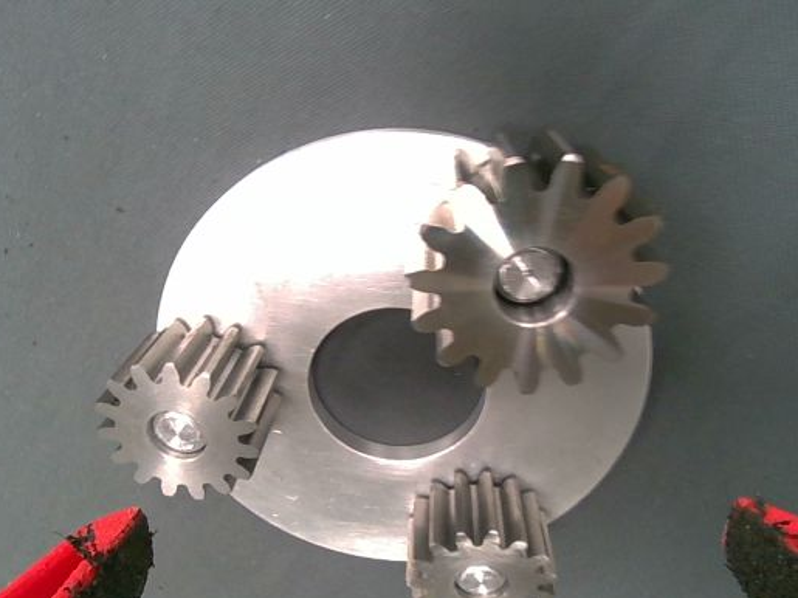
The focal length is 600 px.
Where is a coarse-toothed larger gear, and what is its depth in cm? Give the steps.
Pixel: (529, 279)
Edge pixels: (424, 238), (639, 302)
Size in pixels = √((639 − 424)² + (302 − 238)²) = 224 px
True size ≈ 4.6 cm
Depth = focal length × true size ÷ size in pixels = 600 × 4.6 ÷ 224 = 12.3 cm
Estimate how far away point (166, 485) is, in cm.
15.3
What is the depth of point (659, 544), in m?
0.197
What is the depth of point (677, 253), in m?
0.150
